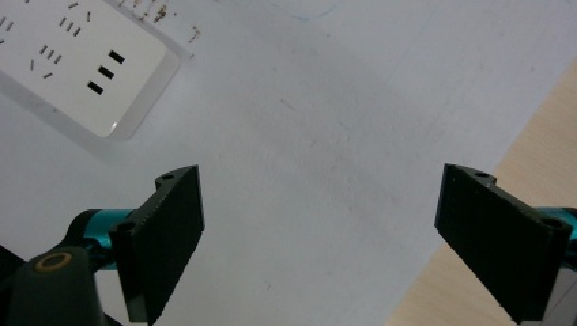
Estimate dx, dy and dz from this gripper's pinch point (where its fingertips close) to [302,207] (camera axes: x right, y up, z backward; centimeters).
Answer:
(0.4, -3.2, -14.2)

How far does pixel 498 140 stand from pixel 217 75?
250mm

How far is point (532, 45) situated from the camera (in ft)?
0.84

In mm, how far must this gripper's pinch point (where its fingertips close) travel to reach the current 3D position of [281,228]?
151

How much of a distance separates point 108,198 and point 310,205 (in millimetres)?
173

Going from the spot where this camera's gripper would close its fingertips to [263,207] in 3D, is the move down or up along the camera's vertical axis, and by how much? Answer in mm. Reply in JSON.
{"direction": "down", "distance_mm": 32}

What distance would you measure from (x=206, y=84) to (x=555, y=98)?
30.5 cm

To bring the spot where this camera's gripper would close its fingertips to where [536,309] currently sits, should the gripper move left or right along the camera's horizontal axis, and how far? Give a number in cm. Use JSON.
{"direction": "right", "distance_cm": 4.9}

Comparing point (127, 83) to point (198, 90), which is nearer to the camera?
point (127, 83)

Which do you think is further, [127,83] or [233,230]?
[233,230]

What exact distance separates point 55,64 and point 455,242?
277mm

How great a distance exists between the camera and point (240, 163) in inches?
9.94

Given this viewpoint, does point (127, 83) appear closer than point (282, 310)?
Yes

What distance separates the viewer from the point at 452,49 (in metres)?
0.25

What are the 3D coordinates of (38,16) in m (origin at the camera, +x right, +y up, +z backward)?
(-0.184, 0.108, -0.217)

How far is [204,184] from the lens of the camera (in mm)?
252

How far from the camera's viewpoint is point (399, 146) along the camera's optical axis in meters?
0.26

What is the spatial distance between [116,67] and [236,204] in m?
0.14

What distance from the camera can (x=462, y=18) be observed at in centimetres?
25.4

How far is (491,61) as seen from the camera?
0.837 ft

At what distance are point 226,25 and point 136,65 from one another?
3.19 inches

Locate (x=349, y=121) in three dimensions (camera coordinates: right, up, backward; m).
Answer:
(0.052, 0.035, -0.253)

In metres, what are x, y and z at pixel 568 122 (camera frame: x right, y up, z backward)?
(0.247, 0.035, -0.260)

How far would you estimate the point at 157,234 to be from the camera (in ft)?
0.24

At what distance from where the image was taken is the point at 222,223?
0.831 feet
